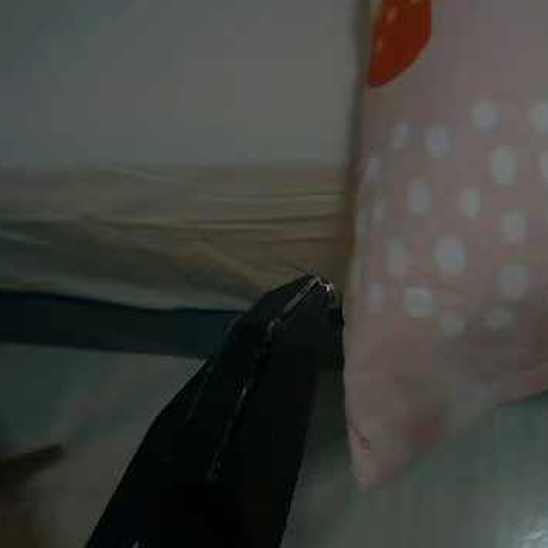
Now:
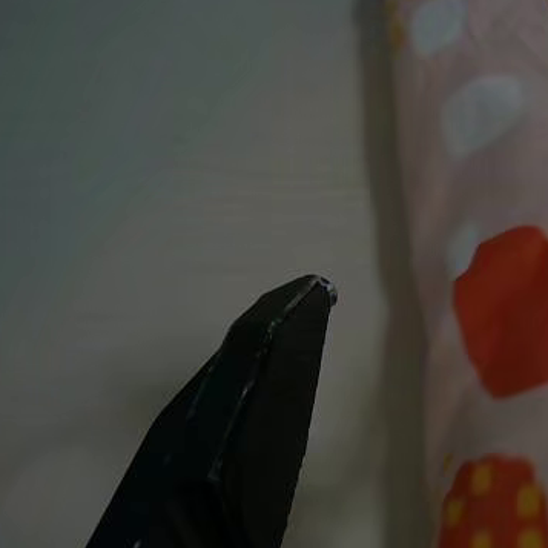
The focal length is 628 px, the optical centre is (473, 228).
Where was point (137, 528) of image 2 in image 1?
on the gripper
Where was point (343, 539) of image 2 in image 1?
[329, 116]
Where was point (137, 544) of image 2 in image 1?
on the gripper
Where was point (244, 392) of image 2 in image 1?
on the gripper
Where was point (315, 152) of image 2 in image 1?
out of view
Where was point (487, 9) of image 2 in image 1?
out of view
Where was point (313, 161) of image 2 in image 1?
out of view
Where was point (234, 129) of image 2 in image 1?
out of view
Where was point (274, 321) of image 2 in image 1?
on the gripper
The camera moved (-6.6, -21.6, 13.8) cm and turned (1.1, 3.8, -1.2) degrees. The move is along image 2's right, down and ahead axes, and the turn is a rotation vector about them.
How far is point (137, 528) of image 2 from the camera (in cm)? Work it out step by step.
In image 1: it moves with the camera, so can't triangulate
Depth by eye ~ 6.0 cm
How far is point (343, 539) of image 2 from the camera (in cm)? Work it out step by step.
In image 1: (329, 116)
Lens distortion: small
Without the rotation = (329, 116) rotated by (-1.1, -3.8, 1.2) degrees = (287, 123)
Parallax in y = 123 - 539 = -416 px
Pixels from centre = 123 - 228 = -105 px
Depth = (focal length * move down - pixels from centre * move ahead) / parallax = (628 * (-21.6) - (-105) * 13.8) / (-416) = (-13564.8 - (-1449)) / (-416) = -12115.8 / (-416) = 29.1 cm
